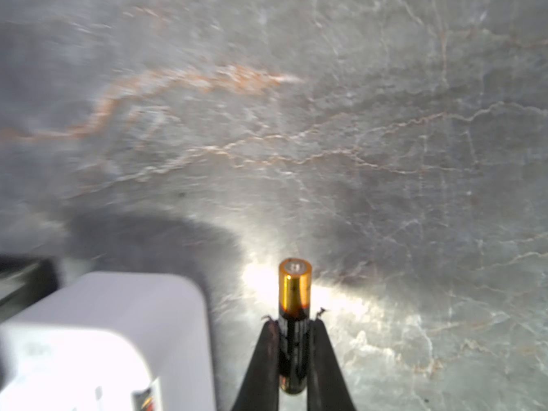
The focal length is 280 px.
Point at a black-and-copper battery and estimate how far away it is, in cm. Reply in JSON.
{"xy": [293, 268], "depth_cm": 8.4}
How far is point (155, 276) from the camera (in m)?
0.14
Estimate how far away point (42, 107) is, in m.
0.14
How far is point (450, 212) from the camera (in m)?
0.11
